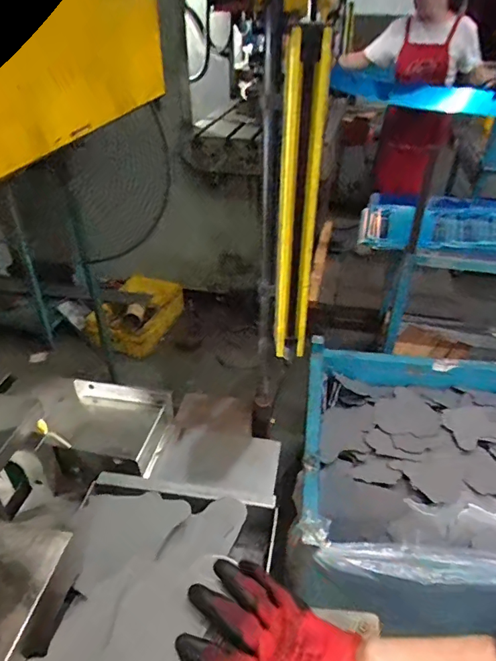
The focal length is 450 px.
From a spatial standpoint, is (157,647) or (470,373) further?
(470,373)

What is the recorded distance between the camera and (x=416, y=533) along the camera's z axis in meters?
1.08

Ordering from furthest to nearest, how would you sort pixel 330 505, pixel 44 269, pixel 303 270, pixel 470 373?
1. pixel 44 269
2. pixel 470 373
3. pixel 330 505
4. pixel 303 270

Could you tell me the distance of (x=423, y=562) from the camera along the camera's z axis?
938 millimetres

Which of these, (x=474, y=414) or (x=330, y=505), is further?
(x=474, y=414)

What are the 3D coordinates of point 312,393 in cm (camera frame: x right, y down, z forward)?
(20.6, 20.2, 145.3)

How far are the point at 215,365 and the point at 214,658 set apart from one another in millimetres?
2140

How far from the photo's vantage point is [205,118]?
2.50 m

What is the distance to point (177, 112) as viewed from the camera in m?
2.25

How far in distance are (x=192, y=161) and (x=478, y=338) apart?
6.048 feet

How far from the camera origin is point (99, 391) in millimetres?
749

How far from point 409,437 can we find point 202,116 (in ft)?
6.80

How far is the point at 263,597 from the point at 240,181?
2245 millimetres

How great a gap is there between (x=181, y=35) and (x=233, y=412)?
2062mm

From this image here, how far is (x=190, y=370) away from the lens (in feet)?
8.34

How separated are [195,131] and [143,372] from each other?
1304 mm

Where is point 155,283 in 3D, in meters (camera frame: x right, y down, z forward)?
(-0.562, -0.282, 2.731)

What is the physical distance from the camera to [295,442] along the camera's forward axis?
1.73 m

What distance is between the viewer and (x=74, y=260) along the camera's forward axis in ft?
6.00

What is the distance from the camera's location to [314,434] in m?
1.28

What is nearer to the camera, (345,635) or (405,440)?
(345,635)

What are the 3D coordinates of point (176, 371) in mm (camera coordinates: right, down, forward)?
(-402, 232, 2540)

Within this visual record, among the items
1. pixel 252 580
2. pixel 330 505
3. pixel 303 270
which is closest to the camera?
pixel 252 580
